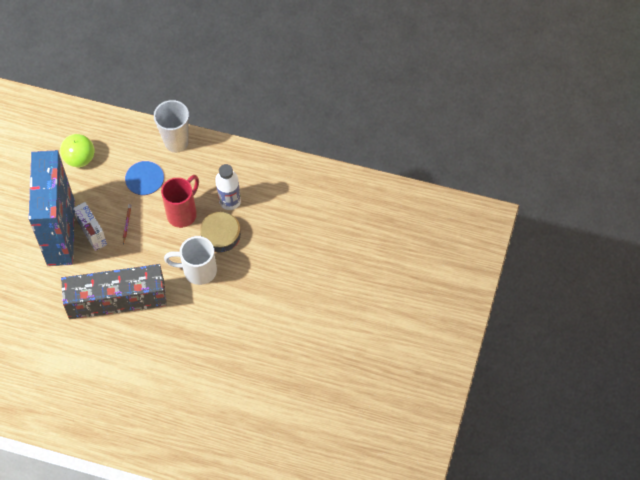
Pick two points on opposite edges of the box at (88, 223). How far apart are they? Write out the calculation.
True size ≈ 10.0 cm
Edge pixels: (78, 206), (102, 246)
Size in pixels = √((102 - 78)² + (246 - 206)²) = 47 px
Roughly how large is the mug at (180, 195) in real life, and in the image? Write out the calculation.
True size ≈ 10.9 cm
Edge pixels: (180, 178), (180, 227)
Size in pixels = 227 - 178 = 49 px
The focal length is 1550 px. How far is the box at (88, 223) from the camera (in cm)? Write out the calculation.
Depth = focal length × true size / size in pixels = 1550 × 10.0 / 47 = 329.8 cm
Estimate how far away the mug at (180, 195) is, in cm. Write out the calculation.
Depth = focal length × true size / size in pixels = 1550 × 10.9 / 49 = 344.8 cm
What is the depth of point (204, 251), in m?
3.28
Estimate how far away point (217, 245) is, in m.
3.28
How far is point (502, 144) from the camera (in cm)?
413.2
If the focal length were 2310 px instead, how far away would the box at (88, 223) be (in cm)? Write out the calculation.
Depth = focal length × true size / size in pixels = 2310 × 10.0 / 47 = 491.5 cm
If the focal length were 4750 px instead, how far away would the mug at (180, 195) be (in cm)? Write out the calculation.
Depth = focal length × true size / size in pixels = 4750 × 10.9 / 49 = 1056.6 cm
